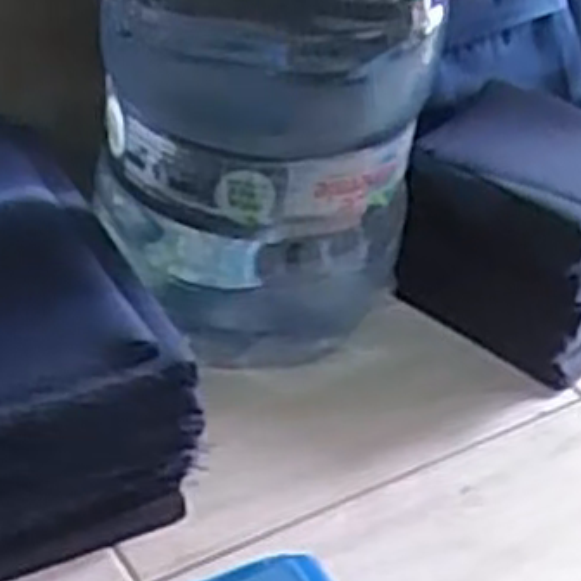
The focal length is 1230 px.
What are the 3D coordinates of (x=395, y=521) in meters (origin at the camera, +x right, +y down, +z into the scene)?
(0.071, 0.156, 0.838)

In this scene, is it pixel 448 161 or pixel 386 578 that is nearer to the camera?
pixel 386 578

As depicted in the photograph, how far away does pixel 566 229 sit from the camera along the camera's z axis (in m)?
0.925

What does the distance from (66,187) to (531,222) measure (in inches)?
13.98

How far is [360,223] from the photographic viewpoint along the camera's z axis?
895 millimetres

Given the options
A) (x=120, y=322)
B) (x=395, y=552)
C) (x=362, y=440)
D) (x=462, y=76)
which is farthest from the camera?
(x=462, y=76)

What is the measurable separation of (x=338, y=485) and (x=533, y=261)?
0.801 feet

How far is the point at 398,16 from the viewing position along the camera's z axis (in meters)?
0.821

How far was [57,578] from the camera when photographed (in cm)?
76.1

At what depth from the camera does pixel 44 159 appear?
2.974 ft

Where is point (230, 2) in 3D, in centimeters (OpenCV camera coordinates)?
(-4.0, -19.1, 80.3)

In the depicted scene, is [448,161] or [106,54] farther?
[448,161]

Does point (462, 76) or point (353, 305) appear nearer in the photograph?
point (353, 305)

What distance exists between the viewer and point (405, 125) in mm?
862

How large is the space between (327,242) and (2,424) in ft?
0.960

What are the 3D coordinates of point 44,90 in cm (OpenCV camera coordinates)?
(-18.9, -15.3, 93.3)

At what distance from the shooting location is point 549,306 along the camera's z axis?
0.963 meters

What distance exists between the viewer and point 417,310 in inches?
40.79

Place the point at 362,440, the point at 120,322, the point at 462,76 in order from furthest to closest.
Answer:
1. the point at 462,76
2. the point at 362,440
3. the point at 120,322

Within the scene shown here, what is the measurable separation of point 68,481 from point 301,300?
0.267 meters

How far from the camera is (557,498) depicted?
0.880 metres

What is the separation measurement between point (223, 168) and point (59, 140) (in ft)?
0.655

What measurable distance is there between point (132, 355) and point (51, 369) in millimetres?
50
